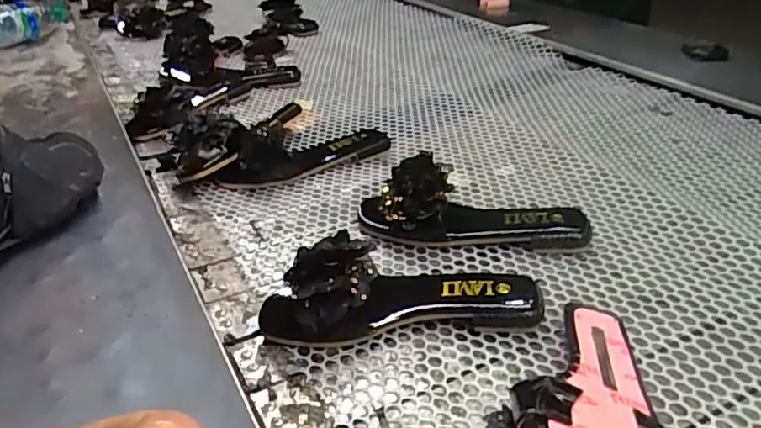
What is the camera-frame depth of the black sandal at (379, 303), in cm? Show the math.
Edges: (258, 314), (540, 287)
Physical size across the view: about 25.4 cm
Apparent size = sqrt((540 - 258)^2 + (314 - 287)^2) = 283 px
Focal length: about 600 px
Depth = focal length * physical size / apparent size = 600 * 25.4 / 283 = 53.9 cm
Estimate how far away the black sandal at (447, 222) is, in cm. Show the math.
Edges: (360, 204), (592, 231)
Physical size across the view: about 25.7 cm
Apparent size = sqrt((592 - 360)^2 + (231 - 204)^2) = 234 px
Depth = focal length * physical size / apparent size = 600 * 25.7 / 234 = 65.9 cm
